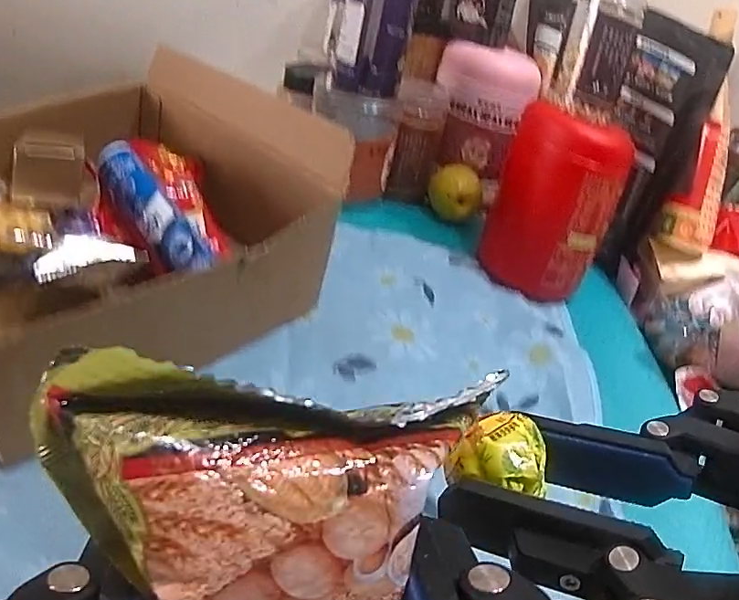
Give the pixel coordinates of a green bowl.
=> Not found.
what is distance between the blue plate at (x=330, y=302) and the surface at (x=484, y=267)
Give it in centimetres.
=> Not in frame.
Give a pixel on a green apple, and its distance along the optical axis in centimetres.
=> (x=458, y=188), 51.8 cm
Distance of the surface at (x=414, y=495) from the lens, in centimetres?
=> ~8.1 cm.
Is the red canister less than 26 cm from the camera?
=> No.
